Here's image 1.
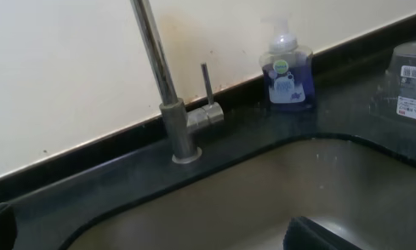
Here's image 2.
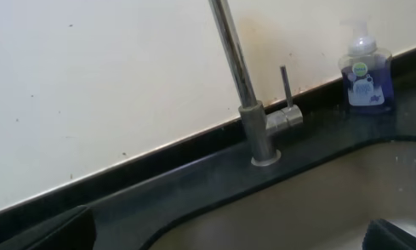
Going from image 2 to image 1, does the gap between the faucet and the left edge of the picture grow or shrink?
shrink
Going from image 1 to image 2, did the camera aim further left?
yes
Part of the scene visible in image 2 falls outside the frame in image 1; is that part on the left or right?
left
